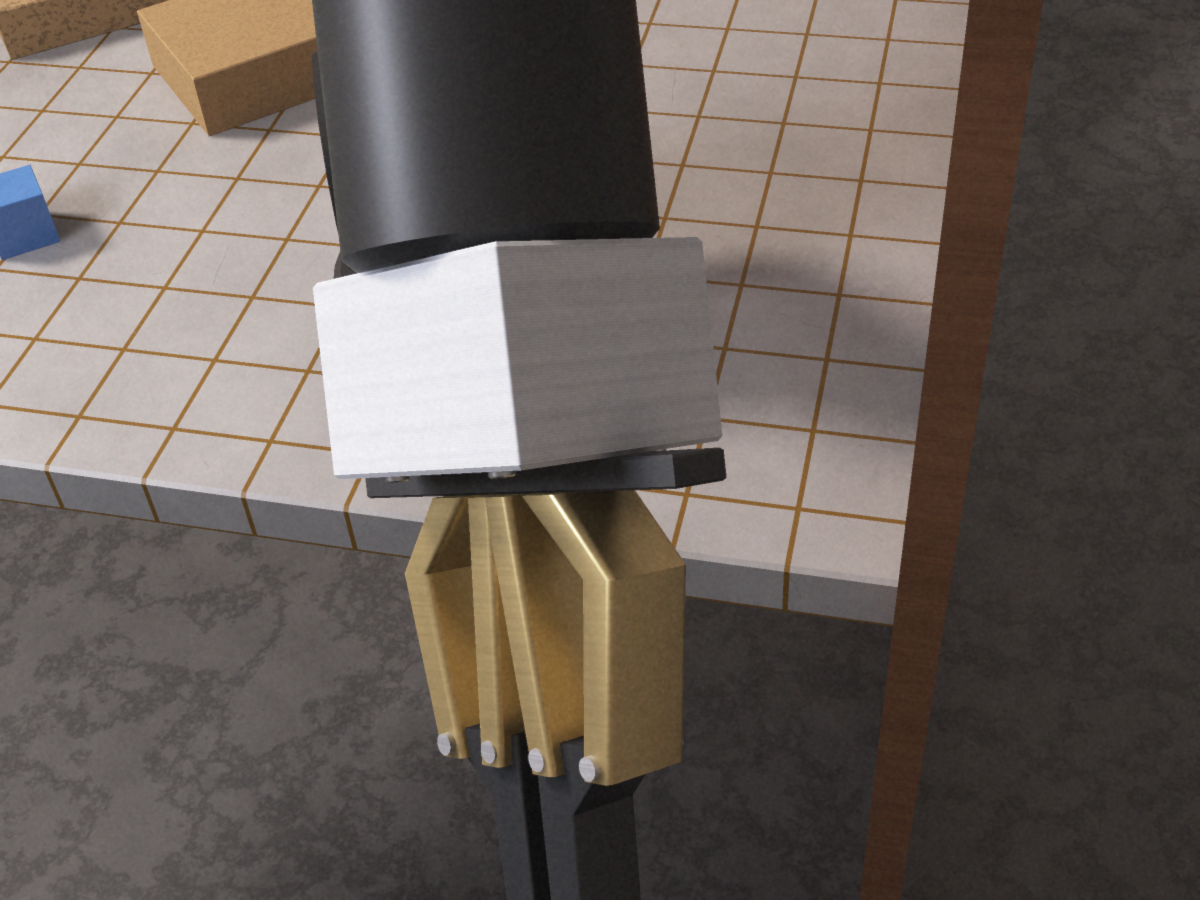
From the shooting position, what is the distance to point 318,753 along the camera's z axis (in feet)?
5.429

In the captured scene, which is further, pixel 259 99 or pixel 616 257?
pixel 259 99

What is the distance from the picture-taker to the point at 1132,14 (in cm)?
262.0

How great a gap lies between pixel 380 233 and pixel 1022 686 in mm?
1496

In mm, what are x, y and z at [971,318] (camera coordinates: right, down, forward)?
(123, -44, 514)

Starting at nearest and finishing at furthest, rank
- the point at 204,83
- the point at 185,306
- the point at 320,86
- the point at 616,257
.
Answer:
the point at 616,257
the point at 320,86
the point at 185,306
the point at 204,83

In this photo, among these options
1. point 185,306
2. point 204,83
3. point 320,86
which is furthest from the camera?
point 204,83

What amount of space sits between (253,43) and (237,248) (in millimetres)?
147

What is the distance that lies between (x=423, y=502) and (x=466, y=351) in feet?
1.332

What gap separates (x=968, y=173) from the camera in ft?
1.560

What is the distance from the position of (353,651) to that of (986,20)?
141.0 cm

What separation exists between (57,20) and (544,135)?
2.589 feet

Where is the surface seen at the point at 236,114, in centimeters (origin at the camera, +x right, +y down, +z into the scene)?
(-20.9, -19.3, 89.3)

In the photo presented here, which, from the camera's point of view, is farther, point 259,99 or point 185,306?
point 259,99

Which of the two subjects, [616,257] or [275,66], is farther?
[275,66]

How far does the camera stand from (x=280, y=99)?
2.960ft

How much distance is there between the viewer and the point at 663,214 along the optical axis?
2.676ft

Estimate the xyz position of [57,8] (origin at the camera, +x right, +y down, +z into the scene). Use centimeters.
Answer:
(-33.5, -27.3, 95.9)

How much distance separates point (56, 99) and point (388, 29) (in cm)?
72.7

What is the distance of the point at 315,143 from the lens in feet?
2.893

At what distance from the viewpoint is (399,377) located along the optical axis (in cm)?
29.3

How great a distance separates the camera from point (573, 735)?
30.0 centimetres

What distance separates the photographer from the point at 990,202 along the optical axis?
1.578 ft
